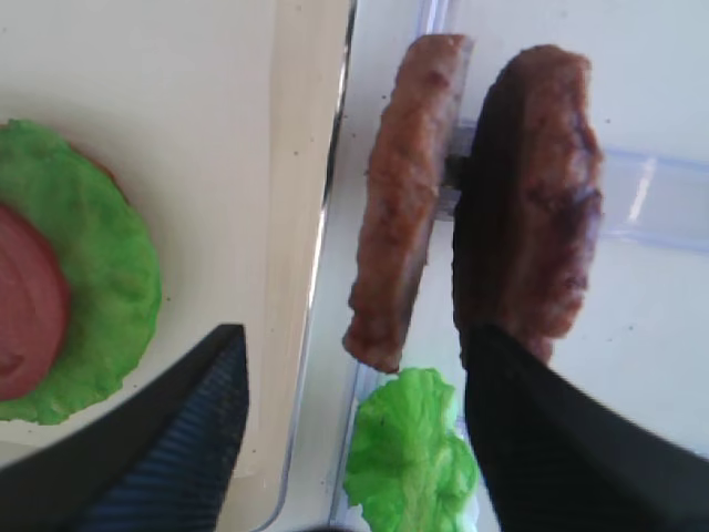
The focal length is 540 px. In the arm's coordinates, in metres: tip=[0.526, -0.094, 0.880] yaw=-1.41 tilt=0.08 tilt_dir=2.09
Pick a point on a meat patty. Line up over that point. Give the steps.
Meat patty: at (419, 116)
Where the gripper would land: (358, 338)
Offset right in the picture ≈ 0.012 m
Offset up in the picture ≈ 0.052 m
Picture right, in the arm's axes = (cos(yaw), sin(yaw)) = (cos(-1.41), sin(-1.41)) = (0.160, -0.987)
Picture up, in the arm's axes = (-sin(yaw), cos(yaw)) = (0.987, 0.160)
Move = offset right · picture right + offset up · picture up = 0.012 · (0.160, -0.987) + 0.052 · (0.987, 0.160) = (0.053, -0.004) m
Target = tip + move = (0.526, -0.094) + (0.053, -0.004) = (0.579, -0.098) m
Distance to move = √(0.053² + (-0.004)²) = 0.053 m
Lined up to begin with (within 0.02 m)? 0.053 ≥ 0.02, so no
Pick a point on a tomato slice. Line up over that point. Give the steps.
Tomato slice: at (33, 283)
Where the gripper would land: (358, 338)
Offset right in the picture ≈ -0.116 m
Offset up in the picture ≈ -0.016 m (measured parallel to the ground, though from here the point appears above the landing spot)
Picture right, in the arm's axes = (cos(yaw), sin(yaw)) = (cos(-1.41), sin(-1.41)) = (0.160, -0.987)
Picture up, in the arm's axes = (-sin(yaw), cos(yaw)) = (0.987, 0.160)
Move = offset right · picture right + offset up · picture up = -0.116 · (0.160, -0.987) + (-0.016) · (0.987, 0.160) = (-0.034, 0.112) m
Target = tip + move = (0.526, -0.094) + (-0.034, 0.112) = (0.492, 0.018) m
Distance to move = √((-0.034)² + 0.112²) = 0.117 m
Lined up to begin with (within 0.02 m)? 0.117 ≥ 0.02, so no
